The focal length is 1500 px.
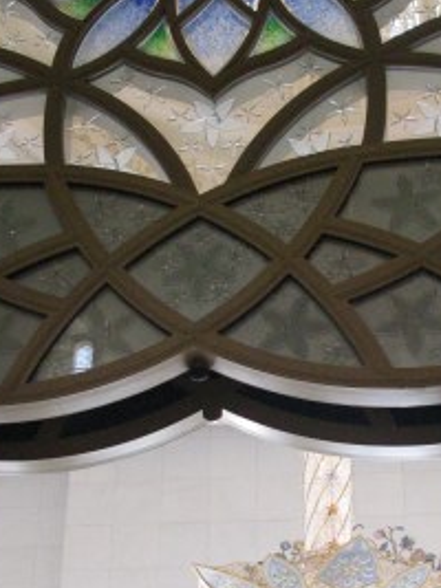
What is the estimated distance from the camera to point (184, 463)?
900 centimetres

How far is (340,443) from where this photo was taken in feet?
11.5

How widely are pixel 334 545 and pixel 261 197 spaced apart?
16.9ft

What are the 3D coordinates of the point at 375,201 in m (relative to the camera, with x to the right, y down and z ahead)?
(0.37, -0.22, 3.55)

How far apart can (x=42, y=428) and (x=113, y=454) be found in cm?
18

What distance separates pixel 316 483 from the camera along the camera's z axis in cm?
873

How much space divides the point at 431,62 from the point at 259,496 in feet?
17.8

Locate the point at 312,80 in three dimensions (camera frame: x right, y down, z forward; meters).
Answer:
(0.24, -0.55, 3.87)

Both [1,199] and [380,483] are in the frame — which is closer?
[1,199]

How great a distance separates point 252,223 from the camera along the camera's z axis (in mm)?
3551

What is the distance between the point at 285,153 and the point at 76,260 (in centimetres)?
59

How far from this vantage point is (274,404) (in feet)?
11.8

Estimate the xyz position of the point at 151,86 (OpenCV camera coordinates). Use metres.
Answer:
(-0.18, -0.54, 3.94)

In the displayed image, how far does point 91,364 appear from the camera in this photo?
134 inches

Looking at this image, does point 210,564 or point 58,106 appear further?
point 210,564

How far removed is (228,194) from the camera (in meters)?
3.60

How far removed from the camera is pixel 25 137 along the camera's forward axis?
389 cm

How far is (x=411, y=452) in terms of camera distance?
11.4 feet

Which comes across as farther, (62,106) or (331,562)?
(331,562)

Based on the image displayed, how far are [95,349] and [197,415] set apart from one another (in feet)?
1.19

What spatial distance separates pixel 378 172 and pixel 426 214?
172 millimetres
